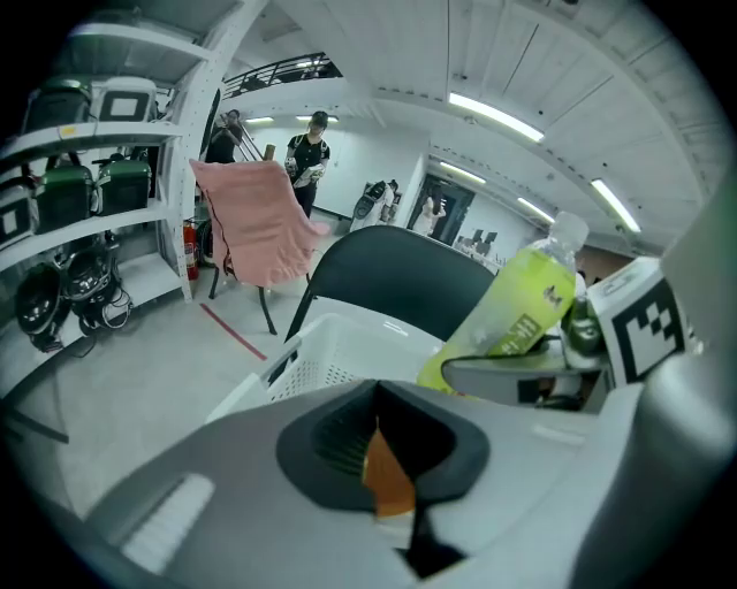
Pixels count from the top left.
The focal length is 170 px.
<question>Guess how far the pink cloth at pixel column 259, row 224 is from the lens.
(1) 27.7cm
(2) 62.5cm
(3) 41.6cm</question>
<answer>2</answer>
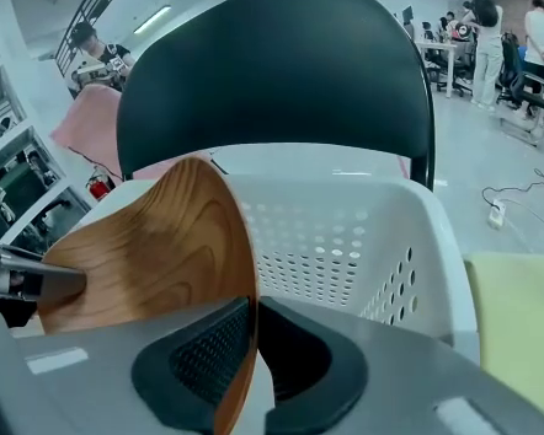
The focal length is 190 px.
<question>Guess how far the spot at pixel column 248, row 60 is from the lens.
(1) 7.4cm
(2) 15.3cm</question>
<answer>2</answer>
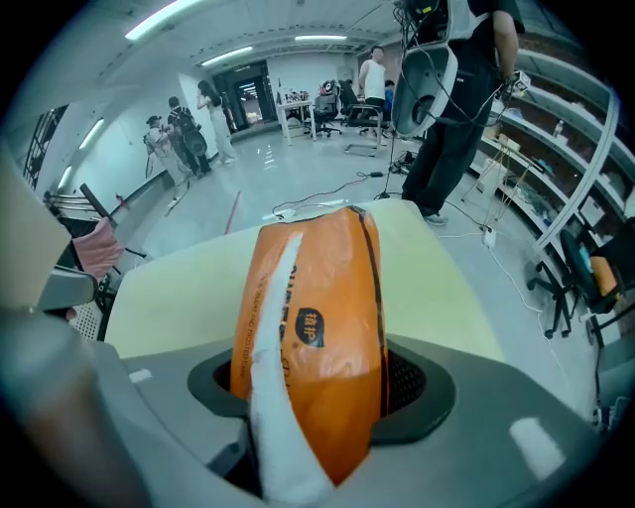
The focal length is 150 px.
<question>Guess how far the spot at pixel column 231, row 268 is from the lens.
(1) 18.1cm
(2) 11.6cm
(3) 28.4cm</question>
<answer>3</answer>
